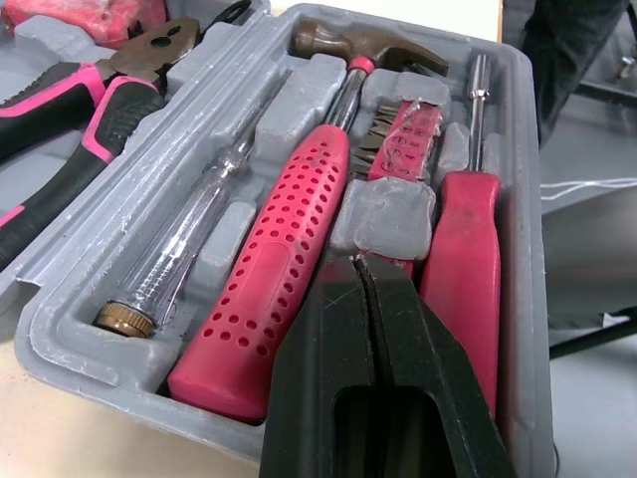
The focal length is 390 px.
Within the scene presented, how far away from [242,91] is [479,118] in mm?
94

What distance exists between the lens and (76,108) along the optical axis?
13.8cm

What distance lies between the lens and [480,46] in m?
0.182

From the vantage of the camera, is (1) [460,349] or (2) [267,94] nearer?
(1) [460,349]

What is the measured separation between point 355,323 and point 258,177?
80 millimetres

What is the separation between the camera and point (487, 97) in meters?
0.166

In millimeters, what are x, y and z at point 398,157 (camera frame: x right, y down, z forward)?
(25, -27, 131)

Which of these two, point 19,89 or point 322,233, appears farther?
point 19,89

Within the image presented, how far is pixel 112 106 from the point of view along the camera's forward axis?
0.132 m

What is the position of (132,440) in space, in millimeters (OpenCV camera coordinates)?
(-46, 49, 93)

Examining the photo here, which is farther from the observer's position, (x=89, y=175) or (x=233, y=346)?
(x=89, y=175)

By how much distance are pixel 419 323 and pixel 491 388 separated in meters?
0.030

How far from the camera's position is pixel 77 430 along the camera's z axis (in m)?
0.093

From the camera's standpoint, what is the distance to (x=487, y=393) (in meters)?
0.081

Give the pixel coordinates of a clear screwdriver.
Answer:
(190, 255)

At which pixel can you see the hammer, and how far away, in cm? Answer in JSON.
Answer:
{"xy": [290, 259], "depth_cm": 10.0}

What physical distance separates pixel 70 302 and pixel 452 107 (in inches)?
6.07

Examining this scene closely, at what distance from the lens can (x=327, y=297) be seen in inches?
2.87

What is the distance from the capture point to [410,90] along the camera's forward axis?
15.7 cm
